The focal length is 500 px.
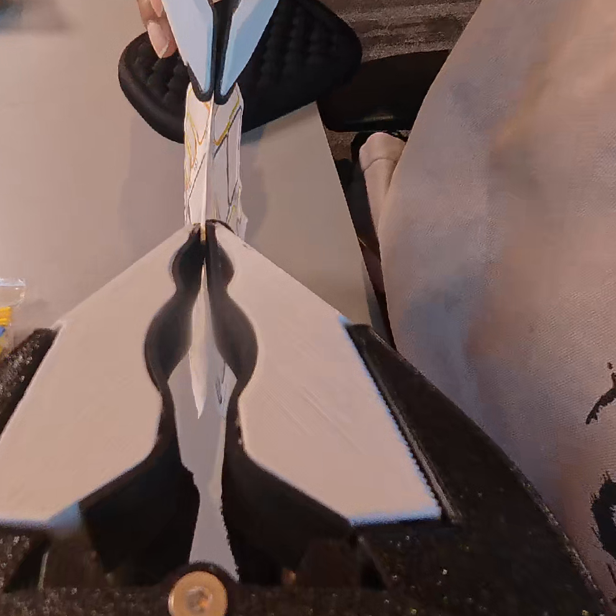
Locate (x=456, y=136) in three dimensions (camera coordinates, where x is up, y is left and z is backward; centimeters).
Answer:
(8.8, -7.1, -27.0)

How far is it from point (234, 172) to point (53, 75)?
0.901 feet

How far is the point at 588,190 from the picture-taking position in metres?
0.208

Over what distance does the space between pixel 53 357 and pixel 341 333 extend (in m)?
0.053

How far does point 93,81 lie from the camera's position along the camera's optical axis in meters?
0.364

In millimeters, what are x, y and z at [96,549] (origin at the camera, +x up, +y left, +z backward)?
(-32, 29, -64)

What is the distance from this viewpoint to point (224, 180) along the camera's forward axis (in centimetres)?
18.2

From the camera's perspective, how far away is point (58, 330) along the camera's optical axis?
0.088 metres

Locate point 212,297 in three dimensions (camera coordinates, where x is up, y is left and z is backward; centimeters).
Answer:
(0.3, 2.7, -13.2)

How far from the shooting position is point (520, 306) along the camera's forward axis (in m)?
0.239

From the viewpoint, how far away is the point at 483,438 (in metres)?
0.083

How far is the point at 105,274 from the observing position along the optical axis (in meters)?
0.289

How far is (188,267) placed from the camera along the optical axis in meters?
0.116

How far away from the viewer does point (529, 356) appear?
236 millimetres

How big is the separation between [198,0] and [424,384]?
0.167 meters
